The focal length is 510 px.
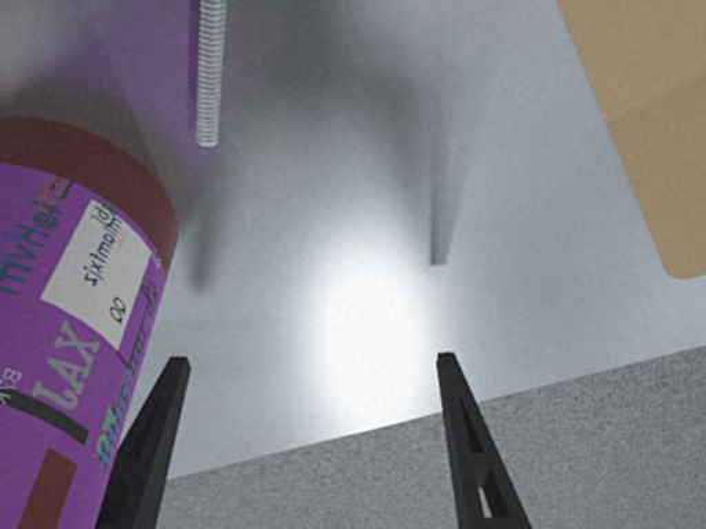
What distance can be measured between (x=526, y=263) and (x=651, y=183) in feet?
0.106

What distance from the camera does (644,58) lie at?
0.092 m

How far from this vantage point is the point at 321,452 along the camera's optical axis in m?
1.531

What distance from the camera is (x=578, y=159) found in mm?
107

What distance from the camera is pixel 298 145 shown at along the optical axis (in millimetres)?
101

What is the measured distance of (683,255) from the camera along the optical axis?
127 mm

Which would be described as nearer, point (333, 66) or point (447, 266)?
point (333, 66)

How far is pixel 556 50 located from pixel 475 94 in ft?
0.050

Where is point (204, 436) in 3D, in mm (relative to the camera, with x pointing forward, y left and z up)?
(182, 52, -61)

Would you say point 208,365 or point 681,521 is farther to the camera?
point 681,521

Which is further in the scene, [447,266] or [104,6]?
[447,266]

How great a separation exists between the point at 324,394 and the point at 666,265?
0.342 feet

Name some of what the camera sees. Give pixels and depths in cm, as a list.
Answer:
- bolt [210, 70]: 8.4 cm

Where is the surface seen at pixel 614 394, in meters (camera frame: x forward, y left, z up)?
(1.370, -0.696, -0.347)

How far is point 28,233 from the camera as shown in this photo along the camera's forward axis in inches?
3.01

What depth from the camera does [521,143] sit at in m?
0.103

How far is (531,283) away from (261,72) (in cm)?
8.5

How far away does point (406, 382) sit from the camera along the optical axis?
0.163 metres
